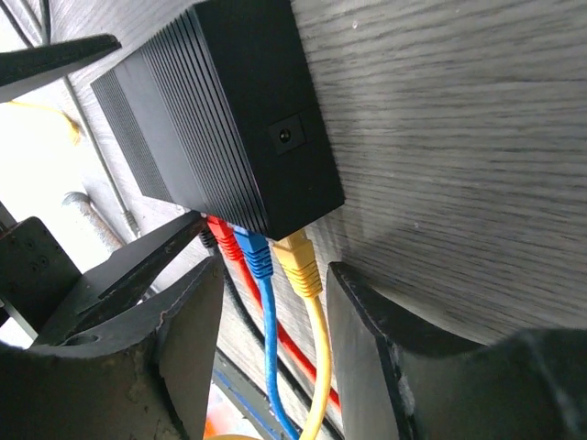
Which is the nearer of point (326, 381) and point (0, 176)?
point (326, 381)

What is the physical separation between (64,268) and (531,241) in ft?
0.645

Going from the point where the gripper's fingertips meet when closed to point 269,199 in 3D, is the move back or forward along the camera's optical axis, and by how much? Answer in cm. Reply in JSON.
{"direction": "back", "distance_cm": 3.5}

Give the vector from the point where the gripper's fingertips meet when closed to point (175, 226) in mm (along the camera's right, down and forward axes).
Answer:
(-48, -14, 37)

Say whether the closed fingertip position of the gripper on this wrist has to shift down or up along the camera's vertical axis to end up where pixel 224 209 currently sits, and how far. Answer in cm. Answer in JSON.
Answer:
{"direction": "up", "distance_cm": 2.1}

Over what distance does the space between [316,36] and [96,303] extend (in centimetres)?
12.8

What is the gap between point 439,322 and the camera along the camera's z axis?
0.120 m

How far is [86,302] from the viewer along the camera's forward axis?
0.517ft

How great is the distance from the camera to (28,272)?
0.169 metres

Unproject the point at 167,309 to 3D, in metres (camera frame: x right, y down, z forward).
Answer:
(-0.030, 0.021, 0.092)

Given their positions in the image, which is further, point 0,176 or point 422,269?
point 0,176

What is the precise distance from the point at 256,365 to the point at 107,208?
368 mm

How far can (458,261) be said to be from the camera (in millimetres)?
103

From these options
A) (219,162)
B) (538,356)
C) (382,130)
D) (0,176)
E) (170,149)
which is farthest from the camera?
(0,176)

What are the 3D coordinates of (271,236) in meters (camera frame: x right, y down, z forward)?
(-0.007, 0.005, 0.119)

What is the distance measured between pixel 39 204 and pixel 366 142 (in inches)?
30.82

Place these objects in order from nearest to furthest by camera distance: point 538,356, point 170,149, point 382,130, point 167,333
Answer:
point 538,356
point 167,333
point 382,130
point 170,149

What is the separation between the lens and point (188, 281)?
0.115 metres

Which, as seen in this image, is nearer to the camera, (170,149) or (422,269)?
(422,269)

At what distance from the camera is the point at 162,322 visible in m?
0.084

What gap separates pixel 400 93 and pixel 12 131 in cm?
77.7

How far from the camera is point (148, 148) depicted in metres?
0.174

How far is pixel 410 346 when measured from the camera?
69mm

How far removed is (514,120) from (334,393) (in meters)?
0.162

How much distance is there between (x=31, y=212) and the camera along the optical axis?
2.333 ft

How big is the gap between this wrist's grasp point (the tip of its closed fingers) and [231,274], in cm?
10.7

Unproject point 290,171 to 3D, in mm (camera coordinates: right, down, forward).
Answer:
(-1, -14, 115)
